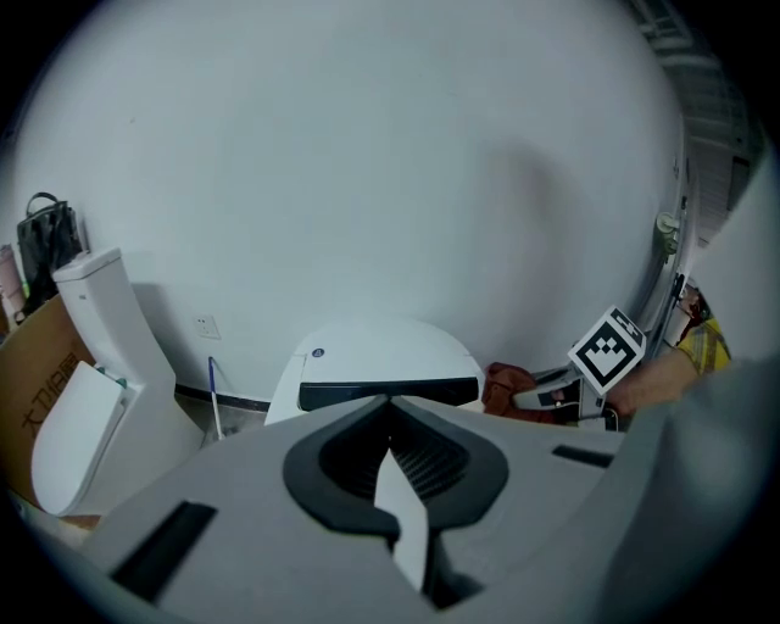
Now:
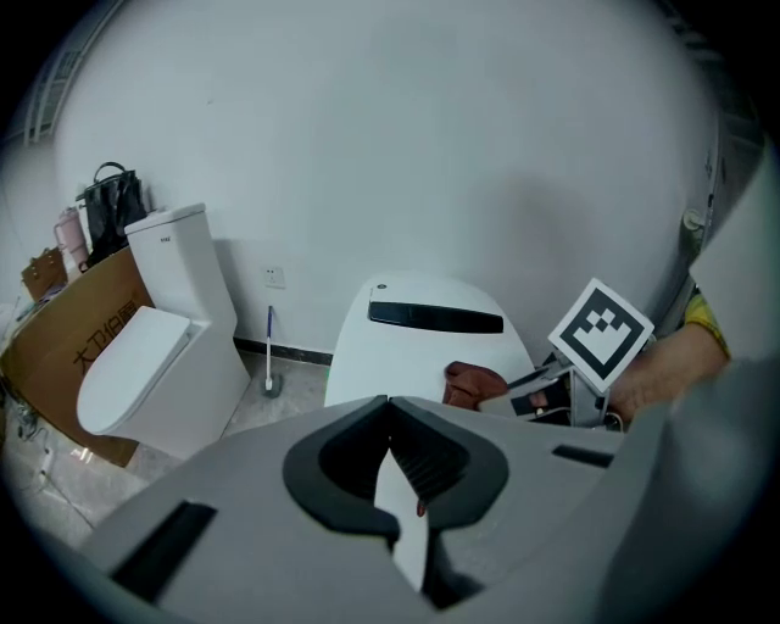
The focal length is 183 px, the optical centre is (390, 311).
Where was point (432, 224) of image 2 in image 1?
[381, 259]
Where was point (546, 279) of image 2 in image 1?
[521, 307]
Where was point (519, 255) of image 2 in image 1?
[491, 285]
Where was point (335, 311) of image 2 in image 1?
[280, 362]
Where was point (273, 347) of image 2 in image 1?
[222, 399]
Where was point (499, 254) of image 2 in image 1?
[467, 286]
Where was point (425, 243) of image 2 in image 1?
[376, 281]
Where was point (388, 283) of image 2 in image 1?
[326, 344]
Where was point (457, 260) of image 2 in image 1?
[417, 298]
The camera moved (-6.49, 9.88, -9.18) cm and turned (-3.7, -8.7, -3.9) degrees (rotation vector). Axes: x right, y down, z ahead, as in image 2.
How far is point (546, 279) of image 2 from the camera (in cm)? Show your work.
Match in image 1: (521, 307)
Lens distortion: too large to triangulate
Depth by eye ≈ 53.2 cm
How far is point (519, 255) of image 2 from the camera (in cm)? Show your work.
Match in image 1: (491, 285)
Lens distortion: too large to triangulate
Depth by eye ≈ 49.3 cm
